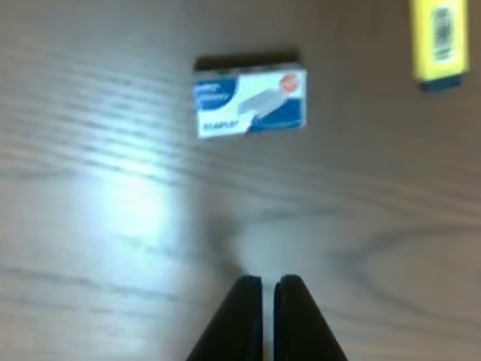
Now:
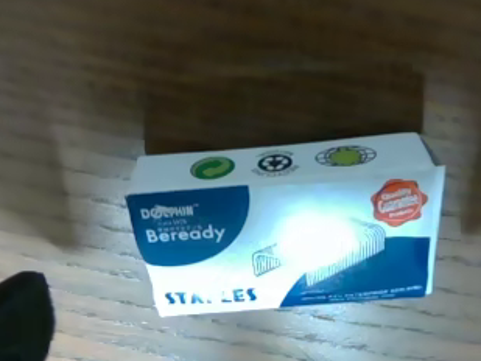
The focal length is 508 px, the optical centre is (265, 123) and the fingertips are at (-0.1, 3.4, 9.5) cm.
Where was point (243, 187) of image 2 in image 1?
[236, 77]
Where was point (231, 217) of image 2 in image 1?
[231, 89]
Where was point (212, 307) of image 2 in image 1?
[221, 130]
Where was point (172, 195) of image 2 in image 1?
[210, 80]
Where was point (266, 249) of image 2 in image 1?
[242, 102]
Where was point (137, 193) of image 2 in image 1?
[197, 81]
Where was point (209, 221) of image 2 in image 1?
[223, 90]
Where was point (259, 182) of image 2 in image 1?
[241, 75]
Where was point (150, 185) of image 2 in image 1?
[202, 78]
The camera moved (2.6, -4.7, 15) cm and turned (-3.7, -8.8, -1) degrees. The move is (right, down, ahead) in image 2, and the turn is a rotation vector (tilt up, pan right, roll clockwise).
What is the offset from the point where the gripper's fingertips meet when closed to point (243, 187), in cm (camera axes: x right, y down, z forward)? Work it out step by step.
In image 1: (236, 77)
Lens distortion: small
Corrected for the turn = (236, 77) rotated by (3.7, 8.8, 1) degrees = (315, 44)
Parallax in y = 44 - 187 = -143 px
Pixels from centre = 44 - 123 = -79 px
Depth = (focal length * move down - pixels from centre * move ahead) / parallax = (508 * (-4.7) - (-79) * 15) / (-143) = (-2387.6 - (-1185)) / (-143) = -1202.6 / (-143) = 8.4 cm
Right of the camera = (x - centre x) * depth / focal length = (243 - 265) * 8.4 / 508 = -0.4 cm
Down from the camera = (y - centre y) * depth / focal length = (187 - 123) * 8.4 / 508 = 1.1 cm
From the fingertips = (right, down, depth) - fingertips = (-0.4, 1.1, 8.4) - (-0.1, 3.4, 9.5) = (-0.3, -2.3, -1.1) cm
Between the fingers? no
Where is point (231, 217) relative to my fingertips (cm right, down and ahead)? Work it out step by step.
In image 1: (231, 89)
Lens distortion: small
Corrected for the turn = (231, 89) rotated by (3.7, 8.8, 1) degrees = (310, 56)
Parallax in y = 56 - 217 = -161 px
Pixels from centre = 56 - 123 = -67 px
Depth = (focal length * move down - pixels from centre * move ahead) / parallax = (508 * (-4.7) - (-67) * 15) / (-161) = (-2387.6 - (-1005)) / (-161) = -1382.6 / (-161) = 8.6 cm
Right of the camera = (x - centre x) * depth / focal length = (231 - 265) * 8.6 / 508 = -0.6 cm
Down from the camera = (y - centre y) * depth / focal length = (217 - 123) * 8.6 / 508 = 1.6 cm
From the fingertips = (right, down, depth) - fingertips = (-0.6, 1.6, 8.6) - (-0.1, 3.4, 9.5) = (-0.5, -1.8, -0.9) cm
Between the fingers? no
